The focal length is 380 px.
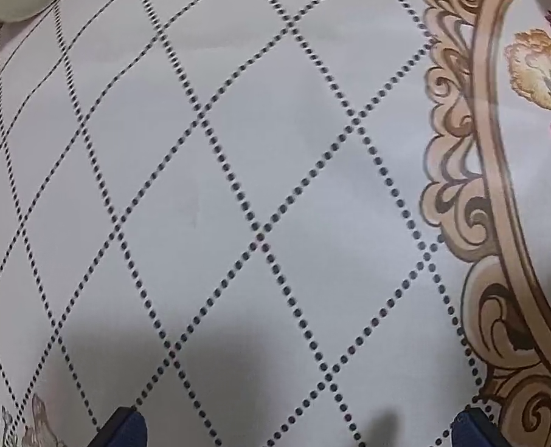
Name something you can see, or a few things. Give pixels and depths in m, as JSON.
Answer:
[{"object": "patterned tablecloth", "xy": [233, 191], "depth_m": 0.157}]

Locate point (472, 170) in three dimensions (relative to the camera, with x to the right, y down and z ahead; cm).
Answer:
(8.3, -2.6, 14.3)

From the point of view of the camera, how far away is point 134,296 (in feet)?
0.51

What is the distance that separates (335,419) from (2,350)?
0.617 ft

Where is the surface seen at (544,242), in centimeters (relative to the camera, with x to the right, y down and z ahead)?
(11.8, 0.2, 13.5)

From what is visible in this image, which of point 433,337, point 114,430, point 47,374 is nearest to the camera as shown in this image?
point 114,430

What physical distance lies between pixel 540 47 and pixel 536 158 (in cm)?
7.2

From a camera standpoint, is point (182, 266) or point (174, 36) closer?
point (182, 266)

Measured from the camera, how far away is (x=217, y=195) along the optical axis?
0.16m

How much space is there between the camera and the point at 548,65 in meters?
0.15

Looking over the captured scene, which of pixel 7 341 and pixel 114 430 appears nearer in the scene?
pixel 114 430

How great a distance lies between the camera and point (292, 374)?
0.14 m

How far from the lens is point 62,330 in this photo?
160 millimetres

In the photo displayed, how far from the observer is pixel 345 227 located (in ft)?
0.49

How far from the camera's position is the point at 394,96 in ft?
0.51

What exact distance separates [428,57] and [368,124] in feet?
0.16

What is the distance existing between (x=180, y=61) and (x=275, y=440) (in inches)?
7.20

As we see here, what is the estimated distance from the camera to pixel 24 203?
0.17 m
